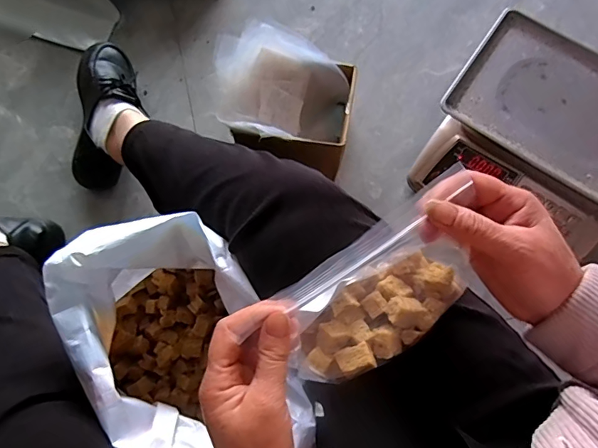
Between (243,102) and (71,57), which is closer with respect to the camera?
(243,102)

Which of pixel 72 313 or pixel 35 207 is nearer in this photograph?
pixel 72 313

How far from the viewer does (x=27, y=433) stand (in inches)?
15.17

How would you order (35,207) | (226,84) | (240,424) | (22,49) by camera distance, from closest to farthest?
1. (240,424)
2. (226,84)
3. (35,207)
4. (22,49)

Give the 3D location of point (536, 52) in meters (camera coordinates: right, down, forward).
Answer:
(0.393, -0.284, 0.730)

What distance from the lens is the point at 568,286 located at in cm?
29.0

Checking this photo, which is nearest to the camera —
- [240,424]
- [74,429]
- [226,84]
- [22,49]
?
[240,424]

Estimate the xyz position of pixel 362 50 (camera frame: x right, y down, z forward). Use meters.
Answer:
(0.121, -0.335, 0.849)

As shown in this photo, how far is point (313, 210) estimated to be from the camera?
1.426 ft

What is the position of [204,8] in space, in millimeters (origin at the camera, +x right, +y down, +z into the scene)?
(-186, -424, 868)

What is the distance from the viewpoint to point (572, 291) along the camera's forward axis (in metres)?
0.291

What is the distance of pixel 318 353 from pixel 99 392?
0.232 meters

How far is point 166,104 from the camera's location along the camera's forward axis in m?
0.805

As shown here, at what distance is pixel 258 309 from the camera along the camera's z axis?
12.02 inches

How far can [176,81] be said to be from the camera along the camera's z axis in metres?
0.819

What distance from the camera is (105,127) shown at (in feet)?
2.210

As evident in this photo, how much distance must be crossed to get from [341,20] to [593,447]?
841 millimetres

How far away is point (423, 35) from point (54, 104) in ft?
2.314

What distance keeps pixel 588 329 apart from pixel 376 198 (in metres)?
0.484

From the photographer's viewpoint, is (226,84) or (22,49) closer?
(226,84)

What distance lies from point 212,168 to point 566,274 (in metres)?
0.380

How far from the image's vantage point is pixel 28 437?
383mm

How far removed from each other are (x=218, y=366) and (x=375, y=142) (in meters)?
0.581
